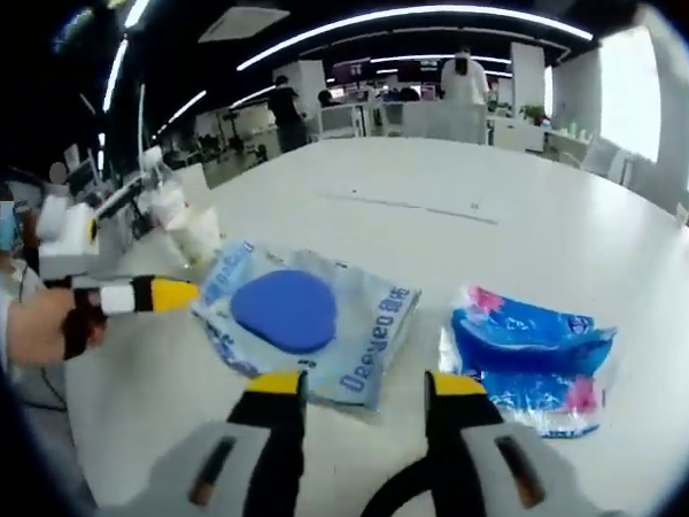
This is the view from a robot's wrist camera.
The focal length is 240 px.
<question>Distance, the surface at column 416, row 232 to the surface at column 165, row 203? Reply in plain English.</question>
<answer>My estimate is 31.6 cm.</answer>
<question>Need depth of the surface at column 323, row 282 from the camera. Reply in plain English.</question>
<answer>20.7 cm.</answer>
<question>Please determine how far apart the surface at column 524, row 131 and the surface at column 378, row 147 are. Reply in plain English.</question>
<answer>roughly 261.1 cm</answer>
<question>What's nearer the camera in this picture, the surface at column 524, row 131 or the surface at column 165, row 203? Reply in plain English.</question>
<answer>The surface at column 165, row 203 is nearer.</answer>
